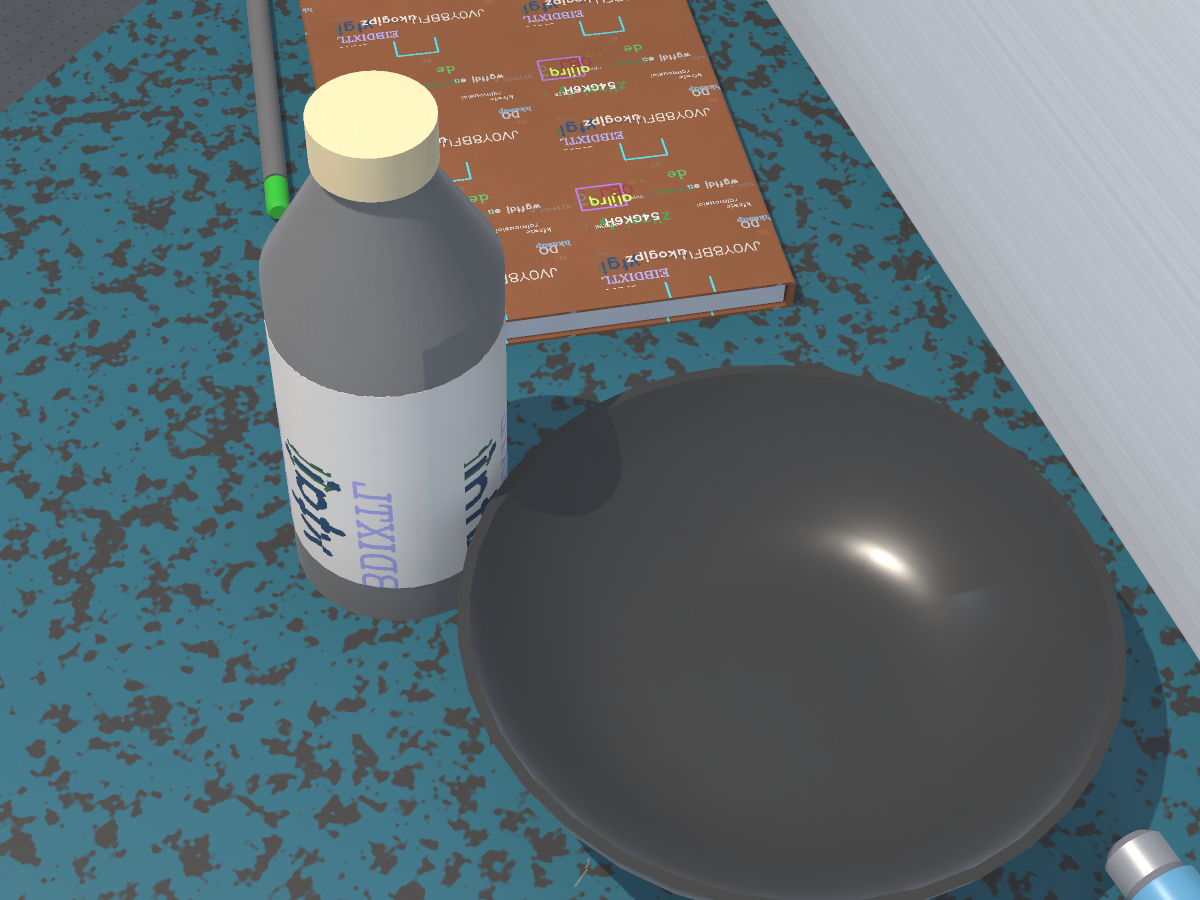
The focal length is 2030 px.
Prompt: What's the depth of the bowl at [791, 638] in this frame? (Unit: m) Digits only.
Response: 0.547

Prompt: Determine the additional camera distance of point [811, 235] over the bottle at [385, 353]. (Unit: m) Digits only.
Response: 0.184

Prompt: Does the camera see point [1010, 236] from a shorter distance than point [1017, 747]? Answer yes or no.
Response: No

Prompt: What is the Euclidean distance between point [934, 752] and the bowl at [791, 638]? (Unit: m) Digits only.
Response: 0.050

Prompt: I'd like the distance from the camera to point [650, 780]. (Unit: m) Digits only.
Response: 0.517

